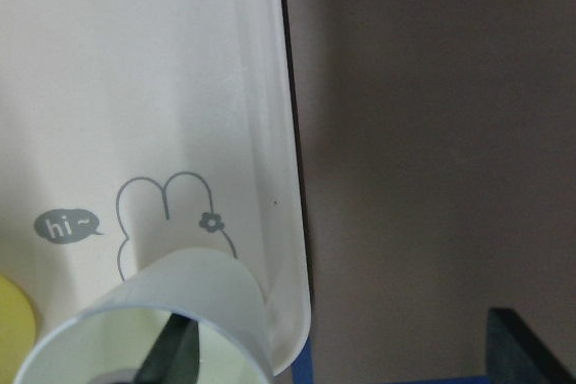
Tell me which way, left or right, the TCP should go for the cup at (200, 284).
Left.
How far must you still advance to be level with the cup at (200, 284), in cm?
1.8 cm.
